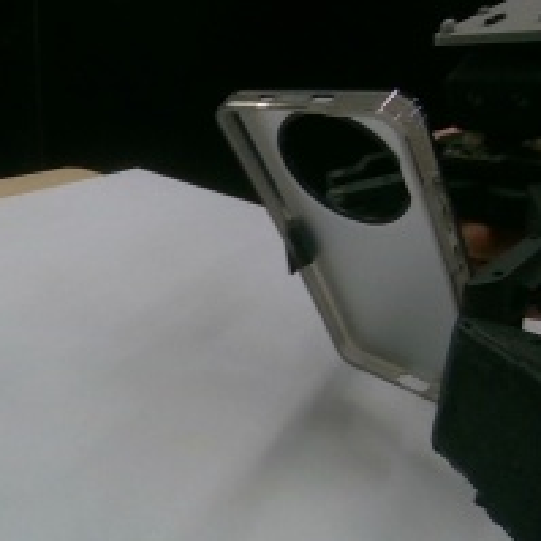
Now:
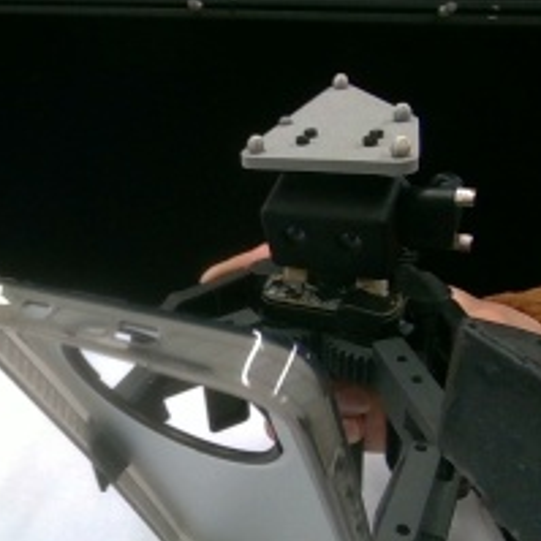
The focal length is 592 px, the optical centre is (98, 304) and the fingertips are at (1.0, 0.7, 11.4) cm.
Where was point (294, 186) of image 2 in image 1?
[477, 60]
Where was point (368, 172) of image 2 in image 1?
[537, 40]
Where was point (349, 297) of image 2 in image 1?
[514, 152]
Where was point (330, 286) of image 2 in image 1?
[500, 145]
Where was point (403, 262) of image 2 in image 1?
out of view
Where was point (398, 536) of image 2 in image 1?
[493, 276]
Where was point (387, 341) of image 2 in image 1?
out of view
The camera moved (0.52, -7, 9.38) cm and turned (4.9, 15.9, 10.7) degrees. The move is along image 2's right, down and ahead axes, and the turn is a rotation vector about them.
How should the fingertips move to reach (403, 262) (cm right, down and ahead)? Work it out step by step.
Match in image 1: out of view, so can't triangulate
Depth by eye ≈ 21.5 cm
Right of the camera = (x − centre x) × depth ÷ focal length = (403 − 98) × 21.5 ÷ 592 = 11.1 cm
Down from the camera = (y − centre y) × depth ÷ focal length = (262 − 304) × 21.5 ÷ 592 = -1.5 cm
From the fingertips = (right, down, depth) − fingertips = (11.1, -1.5, 21.5) − (1.0, 0.7, 11.4) = (10.1, -2.2, 10.1) cm
Is that point where the fingertips would close? no
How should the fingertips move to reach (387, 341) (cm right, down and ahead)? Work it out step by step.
Match in image 1: out of view, so can't triangulate
Depth by eye ≈ 19.5 cm
Right of the camera = (x − centre x) × depth ÷ focal length = (387 − 98) × 19.5 ÷ 592 = 9.5 cm
Down from the camera = (y − centre y) × depth ÷ focal length = (341 − 304) × 19.5 ÷ 592 = 1.2 cm
From the fingertips = (right, down, depth) − fingertips = (9.5, 1.2, 19.5) − (1.0, 0.7, 11.4) = (8.5, 0.5, 8.1) cm
Is that point where the fingertips would close? no
